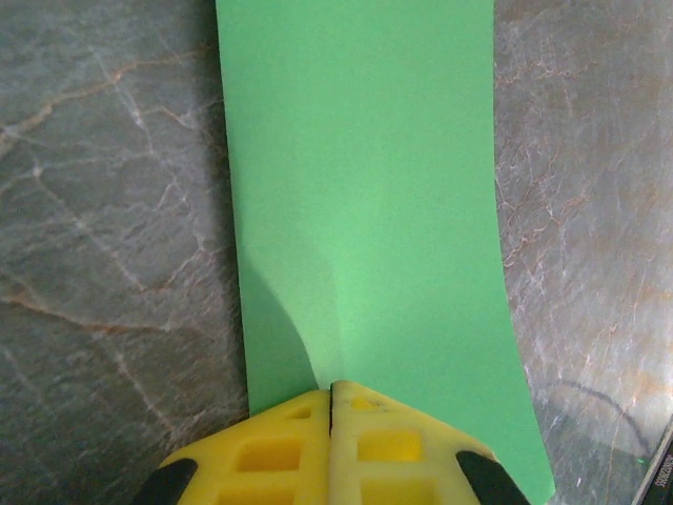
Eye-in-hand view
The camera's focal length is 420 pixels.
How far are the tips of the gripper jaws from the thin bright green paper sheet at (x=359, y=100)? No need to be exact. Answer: 3 in.
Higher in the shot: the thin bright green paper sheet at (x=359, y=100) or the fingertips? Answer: The thin bright green paper sheet at (x=359, y=100).
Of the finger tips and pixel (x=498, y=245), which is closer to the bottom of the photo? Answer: The finger tips.
